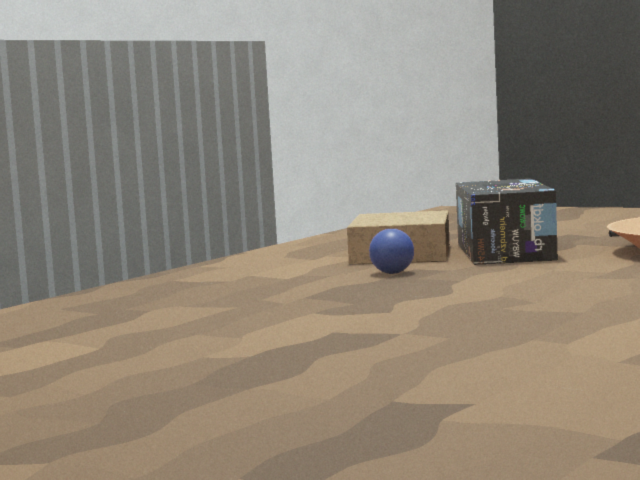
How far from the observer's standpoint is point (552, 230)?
104.7 centimetres

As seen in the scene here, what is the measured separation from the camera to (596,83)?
164.8 cm

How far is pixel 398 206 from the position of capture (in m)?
4.179

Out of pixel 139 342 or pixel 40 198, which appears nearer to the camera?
pixel 139 342

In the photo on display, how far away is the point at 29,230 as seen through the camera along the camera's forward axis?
1358 mm

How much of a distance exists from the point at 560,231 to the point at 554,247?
205 mm

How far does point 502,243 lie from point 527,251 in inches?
0.94

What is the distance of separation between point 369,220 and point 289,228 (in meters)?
2.819

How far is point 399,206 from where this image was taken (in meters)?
4.182

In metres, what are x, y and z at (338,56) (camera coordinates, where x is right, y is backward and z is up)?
(0.064, -3.994, 0.631)

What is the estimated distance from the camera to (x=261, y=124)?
67.73 inches

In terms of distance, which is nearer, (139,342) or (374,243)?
(139,342)

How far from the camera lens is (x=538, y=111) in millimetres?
1703

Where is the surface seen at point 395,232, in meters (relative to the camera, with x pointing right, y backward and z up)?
(0.066, -1.016, 0.007)

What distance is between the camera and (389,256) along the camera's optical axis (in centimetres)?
100.8

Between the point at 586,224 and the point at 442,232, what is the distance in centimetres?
28.3

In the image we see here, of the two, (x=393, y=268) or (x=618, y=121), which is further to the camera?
(x=618, y=121)

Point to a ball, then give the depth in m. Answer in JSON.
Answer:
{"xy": [391, 251], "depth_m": 1.007}
